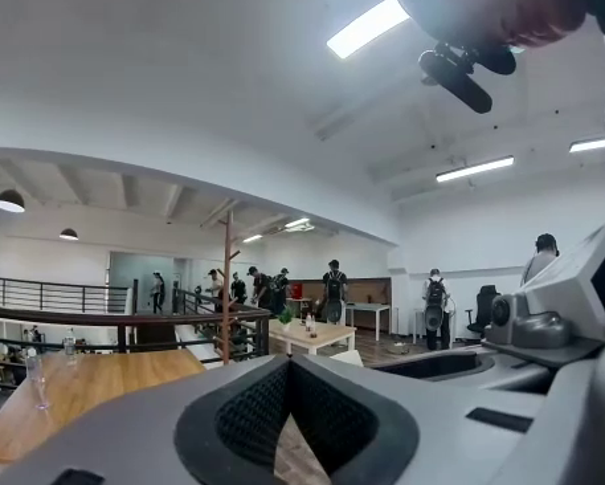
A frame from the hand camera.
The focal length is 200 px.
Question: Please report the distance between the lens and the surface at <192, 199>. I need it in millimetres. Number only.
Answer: 4843

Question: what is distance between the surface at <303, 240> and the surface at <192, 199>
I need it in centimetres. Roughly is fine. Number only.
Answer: 353

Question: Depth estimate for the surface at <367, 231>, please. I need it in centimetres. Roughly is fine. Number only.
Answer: 328

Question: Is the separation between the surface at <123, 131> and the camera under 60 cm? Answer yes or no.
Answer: No

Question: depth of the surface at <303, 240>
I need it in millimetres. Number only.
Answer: 6447

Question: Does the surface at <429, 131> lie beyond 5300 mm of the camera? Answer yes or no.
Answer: No

